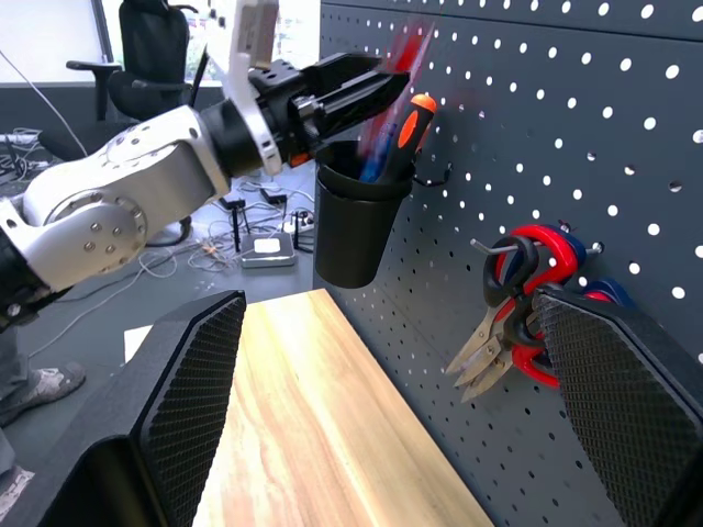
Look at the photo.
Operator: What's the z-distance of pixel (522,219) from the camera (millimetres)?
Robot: About 288 mm.
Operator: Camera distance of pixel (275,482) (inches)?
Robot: Close to 16.0 in.
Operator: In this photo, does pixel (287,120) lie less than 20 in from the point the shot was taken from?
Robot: yes
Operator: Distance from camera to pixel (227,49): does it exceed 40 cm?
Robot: no
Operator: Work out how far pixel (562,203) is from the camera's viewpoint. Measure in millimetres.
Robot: Depth: 258 mm.
